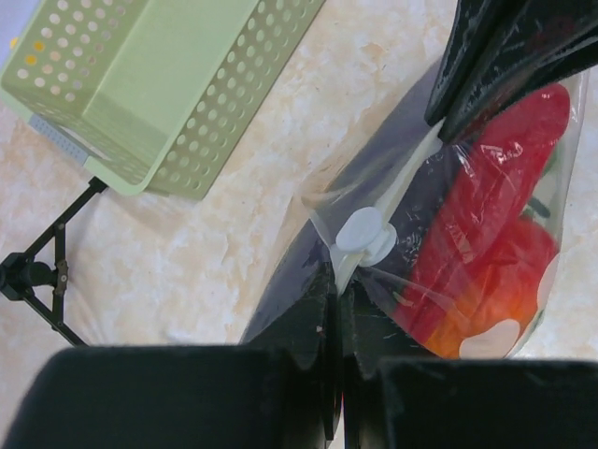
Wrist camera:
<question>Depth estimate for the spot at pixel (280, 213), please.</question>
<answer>roughly 14.1 in</answer>
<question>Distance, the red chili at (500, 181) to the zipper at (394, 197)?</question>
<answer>roughly 2.3 in</answer>
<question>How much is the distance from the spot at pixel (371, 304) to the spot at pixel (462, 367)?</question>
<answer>roughly 2.8 in</answer>
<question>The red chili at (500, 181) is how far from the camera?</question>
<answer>roughly 5.8 in</answer>
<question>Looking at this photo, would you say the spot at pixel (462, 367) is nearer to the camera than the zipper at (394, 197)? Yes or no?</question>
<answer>yes</answer>
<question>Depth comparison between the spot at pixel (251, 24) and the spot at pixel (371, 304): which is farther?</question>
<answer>the spot at pixel (251, 24)</answer>
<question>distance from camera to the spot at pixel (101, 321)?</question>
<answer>roughly 16.2 in</answer>
